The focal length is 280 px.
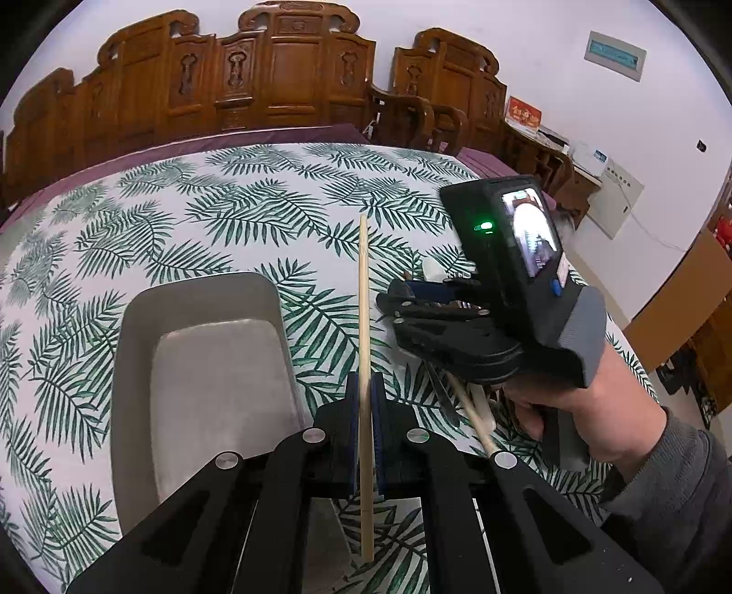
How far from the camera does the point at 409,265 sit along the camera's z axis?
319mm

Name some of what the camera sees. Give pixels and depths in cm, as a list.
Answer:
- pale wooden chopstick [364, 320]: 15.2 cm
- grey tray [137, 329]: 16.2 cm

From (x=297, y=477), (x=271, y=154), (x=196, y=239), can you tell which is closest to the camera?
(x=297, y=477)

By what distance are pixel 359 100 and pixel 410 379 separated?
4.170ft

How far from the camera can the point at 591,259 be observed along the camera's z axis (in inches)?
53.46

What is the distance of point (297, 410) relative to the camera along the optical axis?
0.19 metres

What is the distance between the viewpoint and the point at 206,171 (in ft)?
1.33

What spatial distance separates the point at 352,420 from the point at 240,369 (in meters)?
0.14

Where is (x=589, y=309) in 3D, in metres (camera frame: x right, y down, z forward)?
(0.136, -0.001, 0.131)

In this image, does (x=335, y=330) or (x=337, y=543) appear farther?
(x=335, y=330)

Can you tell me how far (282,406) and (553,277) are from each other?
196mm

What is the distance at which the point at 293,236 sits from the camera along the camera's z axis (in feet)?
1.04

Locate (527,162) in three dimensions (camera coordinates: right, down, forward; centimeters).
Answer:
(84.4, -77.5, 113.9)

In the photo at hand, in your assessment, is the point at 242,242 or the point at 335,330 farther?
the point at 242,242

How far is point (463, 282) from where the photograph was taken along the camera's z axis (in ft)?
0.75

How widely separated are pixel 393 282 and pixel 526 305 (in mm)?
160

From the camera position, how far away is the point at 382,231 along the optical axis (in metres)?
0.35

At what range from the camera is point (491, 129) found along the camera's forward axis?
1.24m
